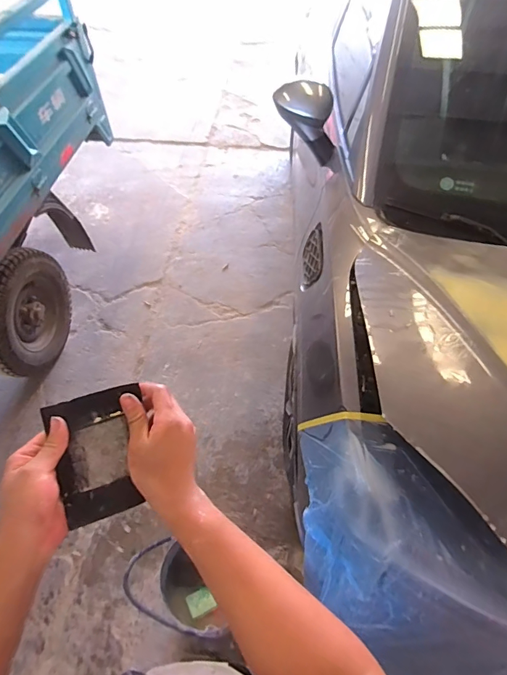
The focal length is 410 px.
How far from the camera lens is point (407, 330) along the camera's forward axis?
85.1 centimetres

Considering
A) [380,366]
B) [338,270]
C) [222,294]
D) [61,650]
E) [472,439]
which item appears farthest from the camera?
[222,294]

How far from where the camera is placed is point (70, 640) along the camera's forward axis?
4.503 feet

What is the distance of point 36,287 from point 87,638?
1.450m

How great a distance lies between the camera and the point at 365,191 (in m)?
1.172

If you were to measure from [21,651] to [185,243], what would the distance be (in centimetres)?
212.4

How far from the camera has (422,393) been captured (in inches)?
30.00

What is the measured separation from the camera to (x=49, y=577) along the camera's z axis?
1.475m

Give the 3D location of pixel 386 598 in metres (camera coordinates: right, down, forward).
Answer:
(0.298, 0.586, 0.910)

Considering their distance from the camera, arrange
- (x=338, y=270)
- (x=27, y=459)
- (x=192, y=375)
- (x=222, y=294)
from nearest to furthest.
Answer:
(x=27, y=459) < (x=338, y=270) < (x=192, y=375) < (x=222, y=294)

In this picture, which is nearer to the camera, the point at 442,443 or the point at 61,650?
the point at 442,443

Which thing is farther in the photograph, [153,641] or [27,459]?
[153,641]

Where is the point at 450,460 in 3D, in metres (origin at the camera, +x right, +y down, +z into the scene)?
(0.339, 0.213, 0.700)

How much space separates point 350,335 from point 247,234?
1.905m

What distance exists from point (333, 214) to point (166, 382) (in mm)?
1178

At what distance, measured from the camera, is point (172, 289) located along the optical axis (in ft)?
7.823

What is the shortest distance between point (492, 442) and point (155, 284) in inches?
80.99

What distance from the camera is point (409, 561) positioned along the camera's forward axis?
83.5 centimetres

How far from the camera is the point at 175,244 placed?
2.623m

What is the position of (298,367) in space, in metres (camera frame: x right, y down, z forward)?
(0.126, 0.085, 1.127)

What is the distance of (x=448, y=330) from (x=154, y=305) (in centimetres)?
176.9

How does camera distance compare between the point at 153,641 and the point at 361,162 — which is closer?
the point at 361,162

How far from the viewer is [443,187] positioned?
3.707 ft
